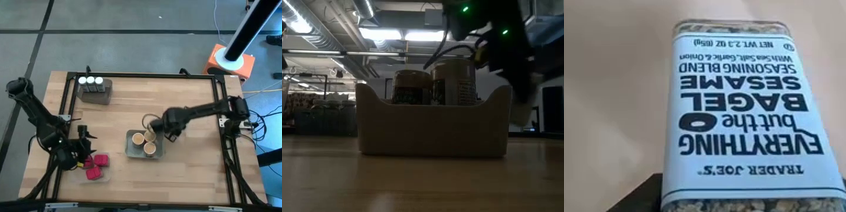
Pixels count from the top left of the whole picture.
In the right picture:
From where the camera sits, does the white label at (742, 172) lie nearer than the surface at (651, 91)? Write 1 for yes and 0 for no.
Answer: 1
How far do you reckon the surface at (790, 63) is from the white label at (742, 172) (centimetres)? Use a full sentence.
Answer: The vector from the surface at (790, 63) to the white label at (742, 172) has a length of 4.5 centimetres.
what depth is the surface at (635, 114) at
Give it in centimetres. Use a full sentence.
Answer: In this image, the depth of the surface at (635, 114) is roughly 18.9 centimetres.
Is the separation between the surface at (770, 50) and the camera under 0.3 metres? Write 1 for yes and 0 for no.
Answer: 1
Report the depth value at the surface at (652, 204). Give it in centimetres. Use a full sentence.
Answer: The z-distance from the camera to the surface at (652, 204) is 8.2 centimetres.
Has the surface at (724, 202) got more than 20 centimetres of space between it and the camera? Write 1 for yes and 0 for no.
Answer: 0
